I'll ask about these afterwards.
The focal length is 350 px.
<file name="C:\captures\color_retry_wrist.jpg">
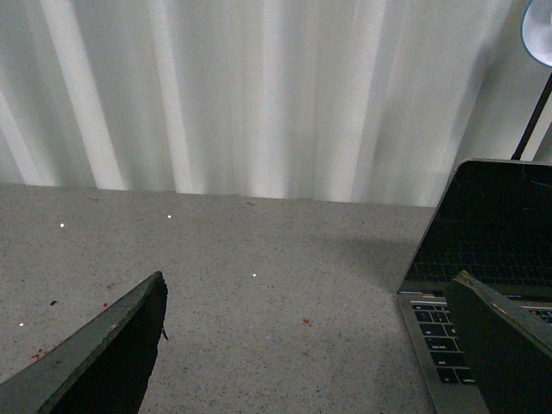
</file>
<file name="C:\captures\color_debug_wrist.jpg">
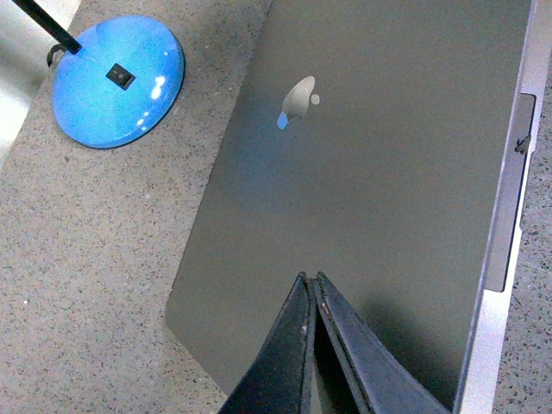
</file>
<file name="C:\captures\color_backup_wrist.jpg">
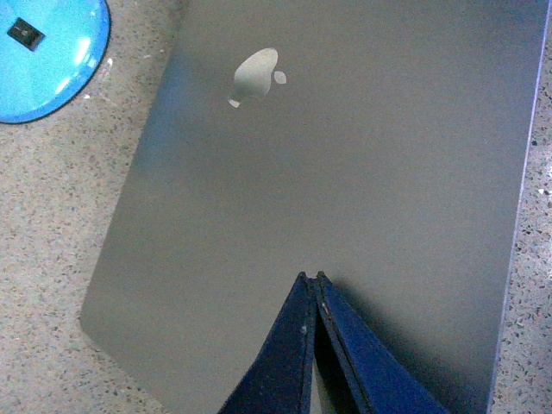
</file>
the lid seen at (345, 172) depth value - 10.5 cm
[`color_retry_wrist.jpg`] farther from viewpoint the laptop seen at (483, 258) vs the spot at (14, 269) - the spot at (14, 269)
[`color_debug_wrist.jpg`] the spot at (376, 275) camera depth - 12.1 cm
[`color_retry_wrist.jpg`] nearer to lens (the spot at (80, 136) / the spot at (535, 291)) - the spot at (535, 291)
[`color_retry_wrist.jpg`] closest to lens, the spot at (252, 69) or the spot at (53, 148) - the spot at (252, 69)
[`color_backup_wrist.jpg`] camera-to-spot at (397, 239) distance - 9.3 cm
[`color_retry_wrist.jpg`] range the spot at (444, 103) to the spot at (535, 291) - 30.7 cm
